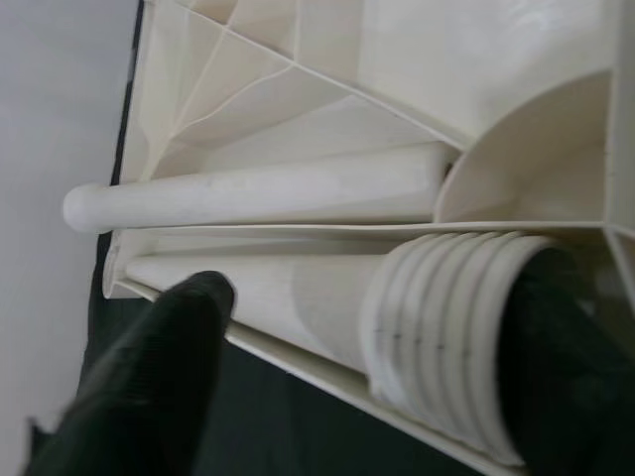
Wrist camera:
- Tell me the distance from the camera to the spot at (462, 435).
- 7.9 cm
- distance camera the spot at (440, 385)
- 7.9 cm
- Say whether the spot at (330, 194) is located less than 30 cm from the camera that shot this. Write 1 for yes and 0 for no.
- 1
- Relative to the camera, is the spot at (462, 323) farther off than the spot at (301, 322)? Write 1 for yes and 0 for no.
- 0
